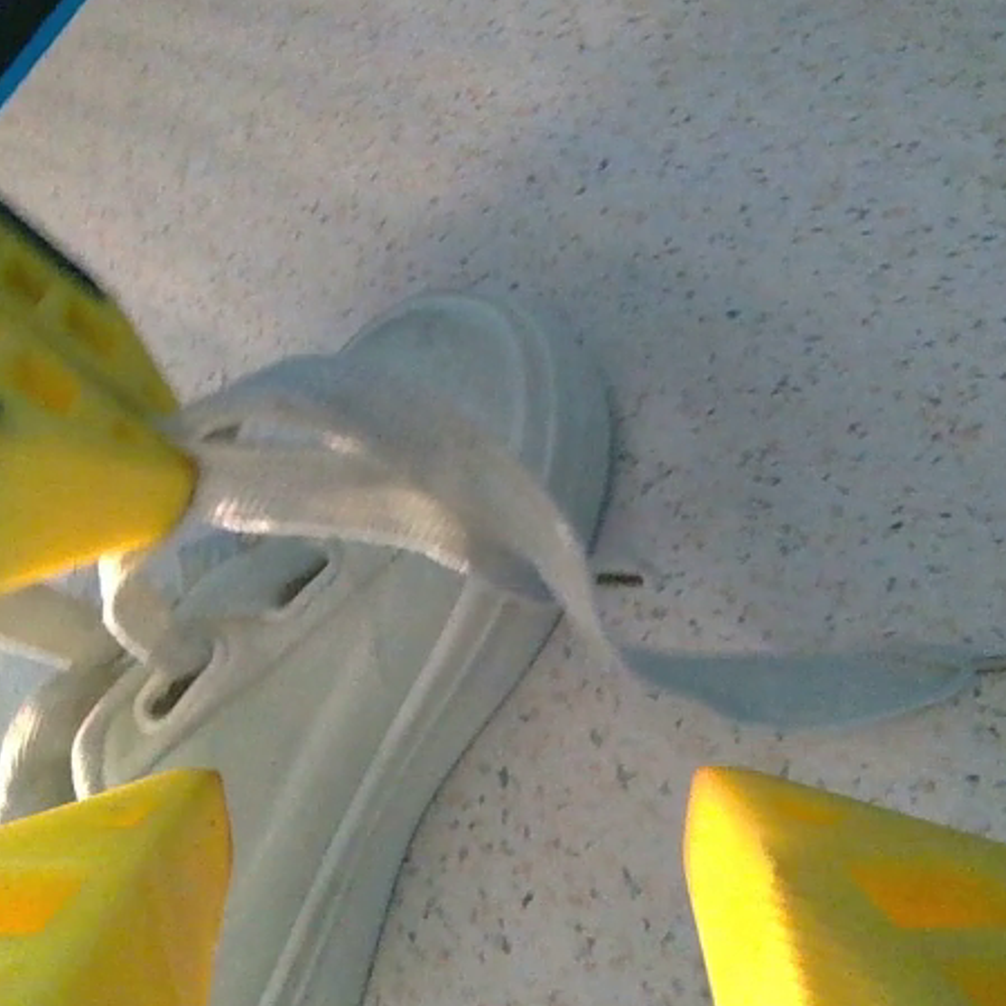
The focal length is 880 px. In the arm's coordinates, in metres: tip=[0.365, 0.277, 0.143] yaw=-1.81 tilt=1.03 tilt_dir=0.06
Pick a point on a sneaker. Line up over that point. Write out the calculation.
Sneaker: at (373, 659)
Where the gripper would land: (704, 892)
Offset right in the image: about -0.058 m
Offset up in the image: about 0.047 m
Image right, in the arm's axes = (cos(yaw), sin(yaw)) = (cos(-1.81), sin(-1.81)) = (-0.237, -0.972)
Image up, in the arm's axes = (-sin(yaw), cos(yaw)) = (0.972, -0.237)
Move = offset right * image right + offset up * image up = -0.058 * (-0.237, -0.972) + 0.047 * (0.972, -0.237) = (0.059, 0.045) m
Target = tip + move = (0.365, 0.277) + (0.059, 0.045) = (0.424, 0.322) m
Distance to move = sqrt(0.059^2 + 0.045^2) = 0.074 m
Lined up before the move (within 0.02 m)? 0.074 >= 0.02, so no
